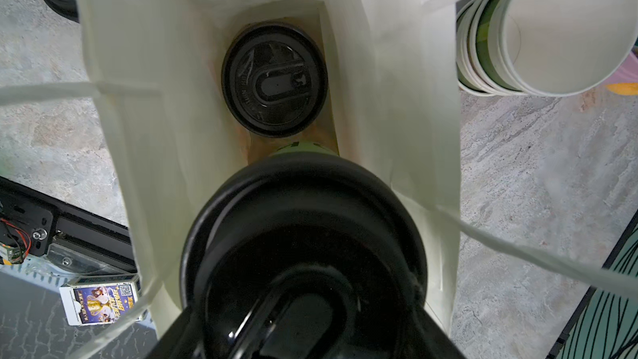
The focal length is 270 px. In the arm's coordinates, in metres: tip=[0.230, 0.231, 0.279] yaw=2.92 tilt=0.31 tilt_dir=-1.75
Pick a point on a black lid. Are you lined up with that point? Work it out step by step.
Black lid: at (301, 248)
Where the gripper would land: (301, 157)
Error right in the picture: about 0.001 m
Error up in the picture: about 0.028 m, ignoring height (the point only appears below the landing spot because of the viewpoint)
Picture right, in the arm's axes = (cos(yaw), sin(yaw)) = (cos(2.92), sin(2.92)) = (-0.976, 0.220)
Picture up, in the arm's axes = (-sin(yaw), cos(yaw)) = (-0.220, -0.976)
Move = error right * picture right + error up * picture up = 0.001 * (-0.976, 0.220) + 0.028 * (-0.220, -0.976) = (-0.007, -0.027) m
Target = tip + move = (0.230, 0.231) + (-0.007, -0.027) = (0.223, 0.204) m
Length of the move = sqrt((-0.007)^2 + (-0.027)^2) = 0.028 m
Lined up (within 0.02 m)? 0.028 >= 0.02, so no
